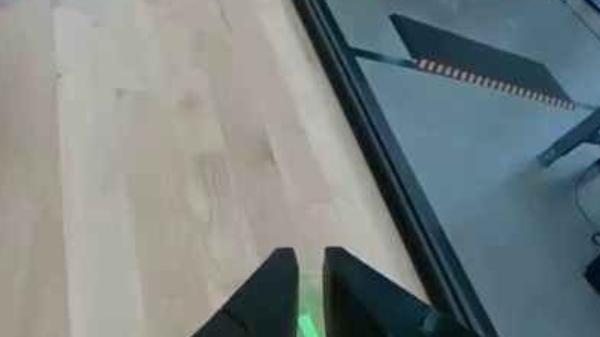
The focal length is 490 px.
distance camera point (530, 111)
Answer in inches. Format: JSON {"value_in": 117.2}
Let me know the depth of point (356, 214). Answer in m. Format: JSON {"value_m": 0.459}
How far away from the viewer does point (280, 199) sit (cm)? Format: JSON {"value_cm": 42.4}
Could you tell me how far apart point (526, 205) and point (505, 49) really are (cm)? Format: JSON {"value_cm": 149.0}
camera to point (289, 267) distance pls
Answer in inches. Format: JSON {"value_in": 3.6}
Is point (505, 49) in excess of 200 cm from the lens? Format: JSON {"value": true}
